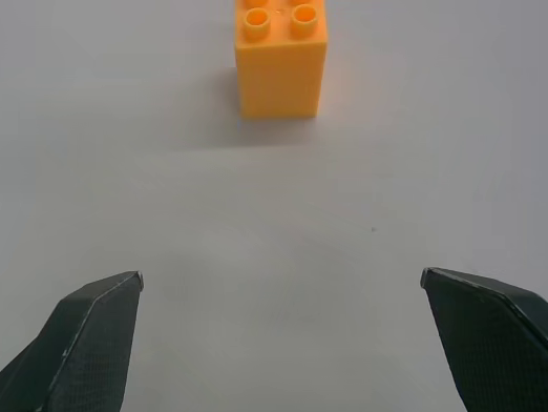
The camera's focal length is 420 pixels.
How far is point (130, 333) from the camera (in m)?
0.092
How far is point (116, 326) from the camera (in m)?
0.082
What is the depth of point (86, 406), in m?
0.065
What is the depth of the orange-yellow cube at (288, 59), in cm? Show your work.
True size ≈ 3.1 cm
Edges: (235, 59), (325, 59)
Apparent size = 325 − 235 = 90 px
Depth = focal length × true size / apparent size = 420 × 3.1 / 90 = 14.5 cm
